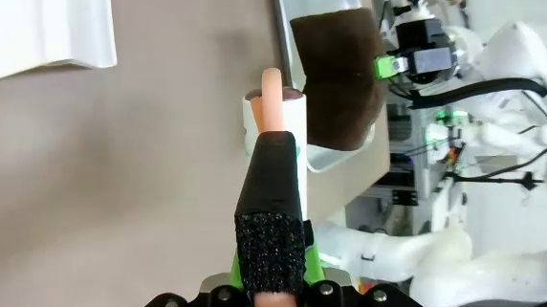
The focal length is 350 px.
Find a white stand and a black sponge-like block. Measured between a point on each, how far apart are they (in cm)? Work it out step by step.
White stand: pixel (42, 6), depth ≈ 22.5 cm
Black sponge-like block: pixel (270, 237), depth ≈ 10.3 cm
Offset across the image ≈ 21.3 cm
Depth offset = 22.5 − 10.3 = 12.2 cm
Total distance = √(offset across the image² + depth offset²) = √(21.3² + 12.2²) = 24.5 cm
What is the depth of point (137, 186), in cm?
37.8
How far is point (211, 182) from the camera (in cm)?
45.6
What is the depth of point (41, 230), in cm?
29.8
